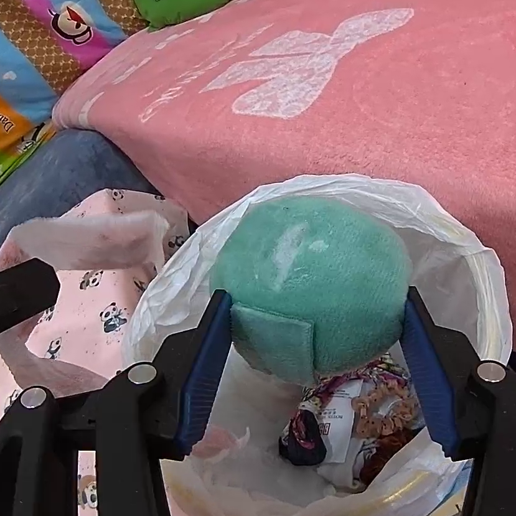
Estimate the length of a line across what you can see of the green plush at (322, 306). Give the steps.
Real size ≈ 5.9 cm
Opposite edges: (280, 199), (348, 370)
Size in pixels = sqrt((348 - 280)^2 + (370 - 199)^2) = 184 px
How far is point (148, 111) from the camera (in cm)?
53.3
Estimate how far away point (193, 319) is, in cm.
27.4
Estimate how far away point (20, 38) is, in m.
0.790
